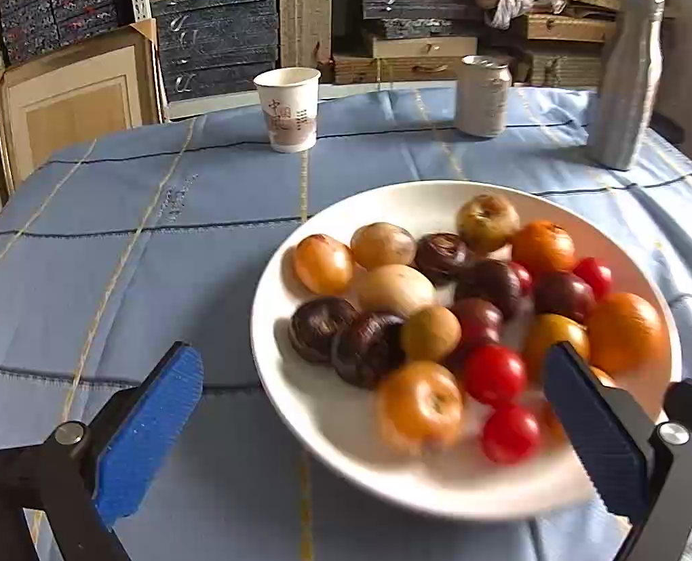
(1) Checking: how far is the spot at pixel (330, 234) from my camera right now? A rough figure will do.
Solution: Maybe 29 cm.
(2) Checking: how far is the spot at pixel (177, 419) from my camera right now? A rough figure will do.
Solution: Maybe 10 cm.
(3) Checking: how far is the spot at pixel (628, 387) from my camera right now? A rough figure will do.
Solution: Maybe 20 cm.
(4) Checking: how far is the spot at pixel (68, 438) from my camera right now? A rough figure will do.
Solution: Maybe 7 cm.
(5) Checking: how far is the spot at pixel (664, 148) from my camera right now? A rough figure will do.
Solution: Maybe 41 cm.
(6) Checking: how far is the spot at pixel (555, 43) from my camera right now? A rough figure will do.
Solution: Maybe 109 cm.
